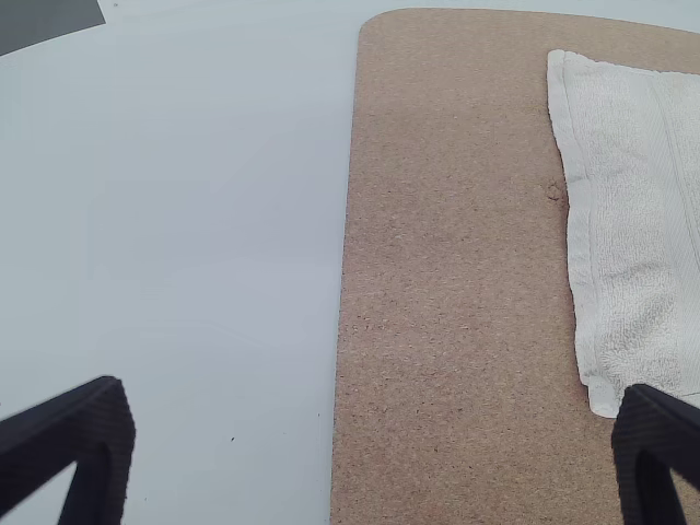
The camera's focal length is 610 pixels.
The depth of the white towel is 35.7 centimeters.
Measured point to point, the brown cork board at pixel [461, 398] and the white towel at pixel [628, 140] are 20.7 centimeters apart.
